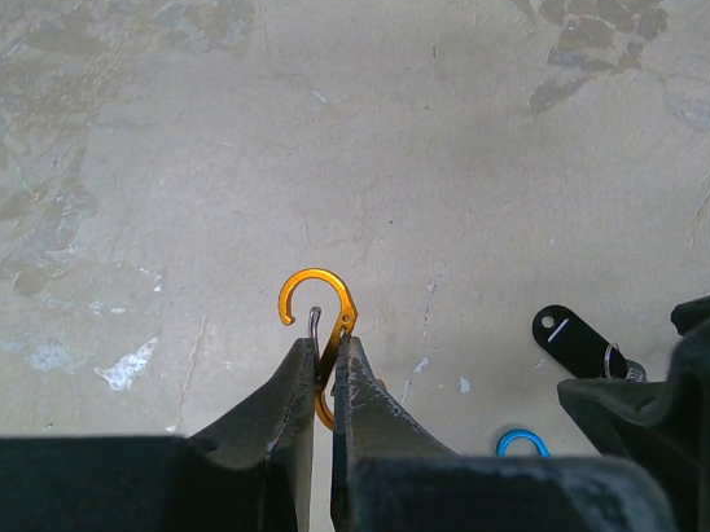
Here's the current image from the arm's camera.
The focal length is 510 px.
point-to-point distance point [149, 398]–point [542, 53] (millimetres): 257
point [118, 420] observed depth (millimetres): 229
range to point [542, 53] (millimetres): 258
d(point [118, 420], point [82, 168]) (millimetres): 122
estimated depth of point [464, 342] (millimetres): 236
